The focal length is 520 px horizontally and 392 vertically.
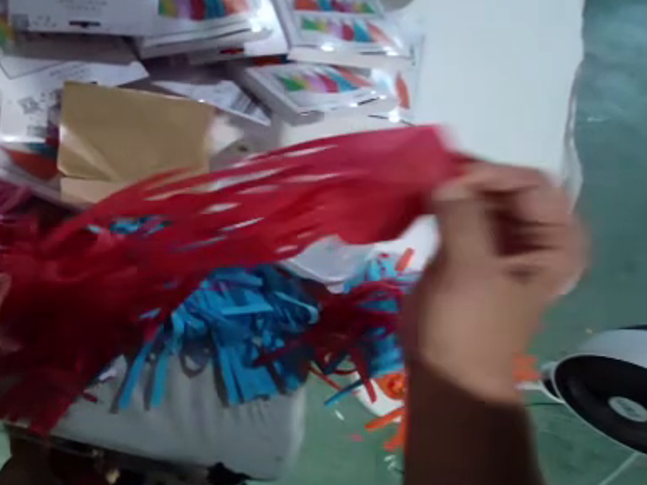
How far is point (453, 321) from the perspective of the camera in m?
0.288

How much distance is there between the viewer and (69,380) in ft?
1.544

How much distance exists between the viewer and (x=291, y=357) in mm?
610

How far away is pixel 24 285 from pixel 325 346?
347mm

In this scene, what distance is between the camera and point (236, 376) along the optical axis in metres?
0.575

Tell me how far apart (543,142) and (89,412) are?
0.780 metres

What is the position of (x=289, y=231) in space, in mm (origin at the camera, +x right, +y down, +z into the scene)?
(-20, -8, 319)

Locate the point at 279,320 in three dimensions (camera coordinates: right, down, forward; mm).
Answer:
(-48, 114, 604)

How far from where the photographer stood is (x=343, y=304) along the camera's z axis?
0.631 m

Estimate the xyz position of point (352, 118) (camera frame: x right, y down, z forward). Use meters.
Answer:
(0.027, -0.192, 0.683)

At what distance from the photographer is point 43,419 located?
45.4 centimetres

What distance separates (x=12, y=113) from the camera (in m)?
0.469

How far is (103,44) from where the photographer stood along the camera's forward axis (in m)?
0.522

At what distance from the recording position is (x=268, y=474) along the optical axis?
56.5 cm

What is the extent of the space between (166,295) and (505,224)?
279mm
